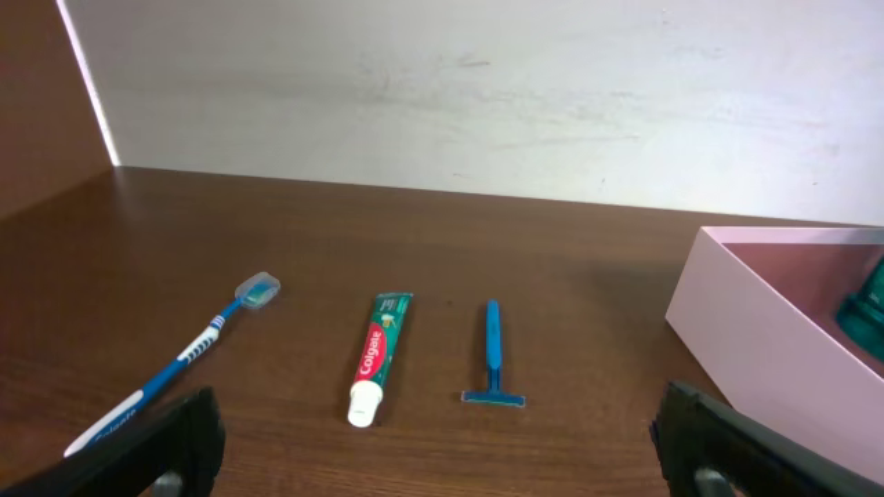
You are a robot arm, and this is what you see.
If a wipe transition reveals the image starting from the right edge, is the gripper revealed before or after the toothpaste tube? before
If you slide a card upward over the picture from the bottom, which of the cap near (366, 394) or the toothpaste tube disappears sooner? the cap
